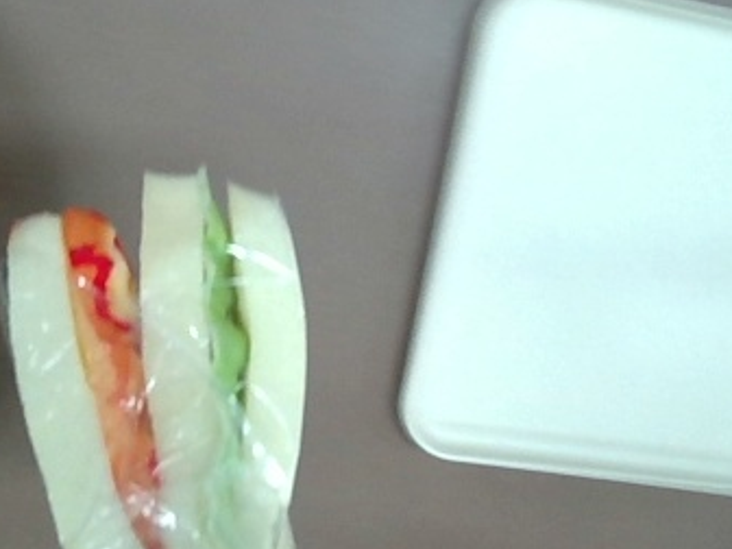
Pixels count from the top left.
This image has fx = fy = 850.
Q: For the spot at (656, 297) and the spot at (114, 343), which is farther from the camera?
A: the spot at (656, 297)
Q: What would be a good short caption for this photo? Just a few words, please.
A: Sandwich beside a pale tray
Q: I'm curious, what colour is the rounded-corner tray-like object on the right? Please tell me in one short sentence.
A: It is white with a slight pale green-blue tint.
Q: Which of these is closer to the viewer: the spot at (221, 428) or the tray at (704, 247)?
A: the spot at (221, 428)
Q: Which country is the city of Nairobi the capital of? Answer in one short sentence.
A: Nairobi is the capital of Kenya.
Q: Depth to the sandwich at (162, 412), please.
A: 13.1 cm
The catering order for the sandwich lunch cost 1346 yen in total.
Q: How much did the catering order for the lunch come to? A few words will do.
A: 1346 yen
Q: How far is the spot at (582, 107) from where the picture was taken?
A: 45.3 cm
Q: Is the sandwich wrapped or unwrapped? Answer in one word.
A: Wrapped
